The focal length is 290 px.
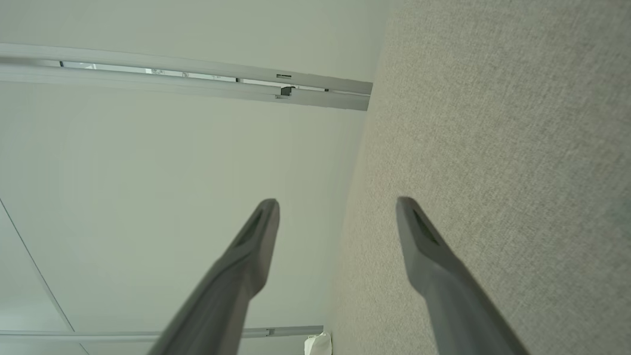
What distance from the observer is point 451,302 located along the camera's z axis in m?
0.069

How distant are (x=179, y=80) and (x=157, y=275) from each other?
622mm

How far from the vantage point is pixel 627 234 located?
10.0 cm

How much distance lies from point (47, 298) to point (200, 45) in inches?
38.35

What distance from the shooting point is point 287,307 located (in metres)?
1.084

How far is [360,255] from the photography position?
0.384 metres

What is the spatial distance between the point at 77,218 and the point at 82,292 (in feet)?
1.022

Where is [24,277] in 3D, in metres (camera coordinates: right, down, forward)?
(-0.887, 0.304, 0.883)

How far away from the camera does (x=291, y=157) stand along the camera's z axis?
75.1cm

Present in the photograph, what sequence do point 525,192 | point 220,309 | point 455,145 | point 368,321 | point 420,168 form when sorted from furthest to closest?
point 368,321, point 420,168, point 455,145, point 525,192, point 220,309

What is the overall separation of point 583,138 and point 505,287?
0.085 meters

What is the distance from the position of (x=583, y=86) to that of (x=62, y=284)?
4.145ft

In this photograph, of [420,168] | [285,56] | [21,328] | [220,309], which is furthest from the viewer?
[21,328]

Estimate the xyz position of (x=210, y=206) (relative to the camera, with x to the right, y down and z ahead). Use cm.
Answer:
(-28.5, 8.0, 80.7)

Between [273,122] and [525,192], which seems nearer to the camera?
[525,192]

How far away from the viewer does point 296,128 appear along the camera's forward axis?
2.340 ft

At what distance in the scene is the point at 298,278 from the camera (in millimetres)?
1002

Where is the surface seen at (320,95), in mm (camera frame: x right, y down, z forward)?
(11, -190, 681)

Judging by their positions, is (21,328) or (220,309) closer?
(220,309)

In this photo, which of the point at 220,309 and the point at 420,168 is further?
the point at 420,168

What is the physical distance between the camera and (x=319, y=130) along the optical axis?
723 millimetres

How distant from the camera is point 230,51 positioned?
0.614m

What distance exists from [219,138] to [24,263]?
2.405 feet
